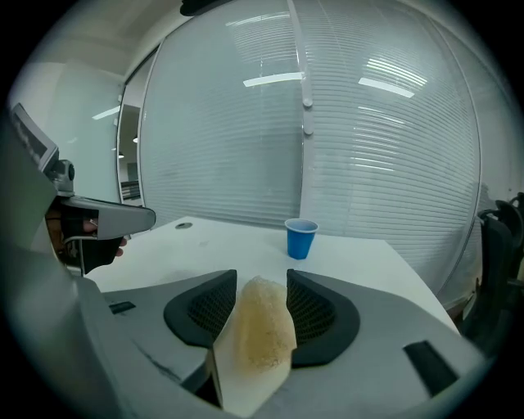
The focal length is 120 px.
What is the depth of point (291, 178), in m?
0.414
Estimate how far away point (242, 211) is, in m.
0.497
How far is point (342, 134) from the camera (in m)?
0.326
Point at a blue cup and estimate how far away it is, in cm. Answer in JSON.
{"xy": [295, 236], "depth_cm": 23.5}
